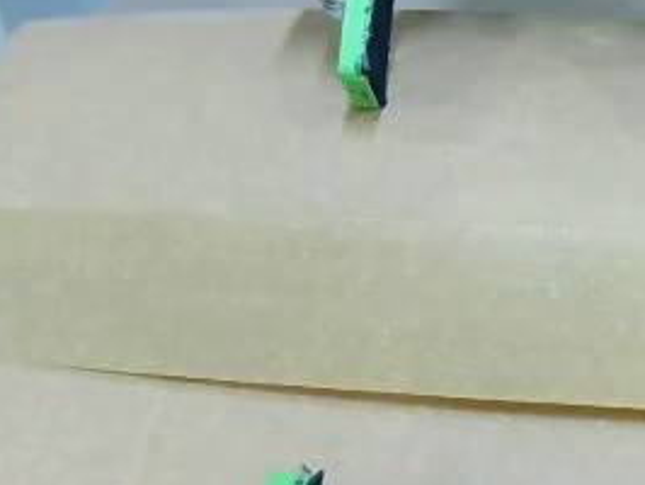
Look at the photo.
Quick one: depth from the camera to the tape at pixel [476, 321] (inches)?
Around 6.5 in.
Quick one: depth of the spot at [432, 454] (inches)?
Around 5.8 in.
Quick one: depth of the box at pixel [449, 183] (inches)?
Around 7.6 in.
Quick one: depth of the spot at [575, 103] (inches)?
Around 8.1 in.
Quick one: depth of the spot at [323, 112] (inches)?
Around 8.5 in.
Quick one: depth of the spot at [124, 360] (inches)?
Around 6.8 in.
